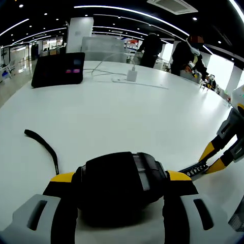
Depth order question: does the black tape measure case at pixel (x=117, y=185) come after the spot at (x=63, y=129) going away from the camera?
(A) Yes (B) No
B
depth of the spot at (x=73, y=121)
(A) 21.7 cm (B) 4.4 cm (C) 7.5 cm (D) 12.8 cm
A
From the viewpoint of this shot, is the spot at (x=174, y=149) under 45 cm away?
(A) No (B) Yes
B
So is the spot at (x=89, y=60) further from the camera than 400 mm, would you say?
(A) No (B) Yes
B
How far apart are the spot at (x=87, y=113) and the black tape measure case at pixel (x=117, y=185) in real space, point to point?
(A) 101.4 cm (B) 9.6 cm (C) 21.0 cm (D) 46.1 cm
C
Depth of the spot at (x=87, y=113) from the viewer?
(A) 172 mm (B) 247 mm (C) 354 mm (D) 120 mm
B
